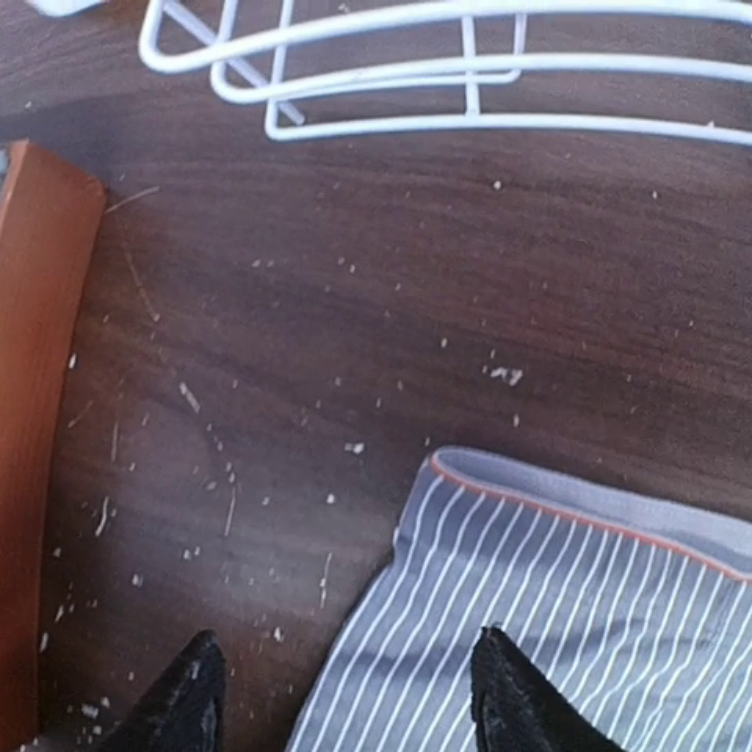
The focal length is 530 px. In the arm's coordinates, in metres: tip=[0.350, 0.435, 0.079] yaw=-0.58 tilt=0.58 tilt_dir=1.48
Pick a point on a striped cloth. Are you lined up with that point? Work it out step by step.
Striped cloth: pixel (674, 619)
Spot straight below the gripper: (410, 571)
Error right in the image ≈ 0.084 m
Error up in the image ≈ -0.019 m
Image right, in the arm's axes = (cos(yaw), sin(yaw)) = (cos(-0.58), sin(-0.58)) = (0.836, -0.548)
Image up, in the arm's axes = (-sin(yaw), cos(yaw)) = (0.548, 0.836)
Move = error right × image right + error up × image up = 0.084 × (0.836, -0.548) + (-0.019) × (0.548, 0.836) = (0.060, -0.062) m
New position = tip + move = (0.350, 0.435) + (0.060, -0.062) = (0.410, 0.373) m
Length of the move = √(0.060² + (-0.062)²) = 0.086 m
Lined up (within 0.02 m)? 0.086 ≥ 0.02, so no
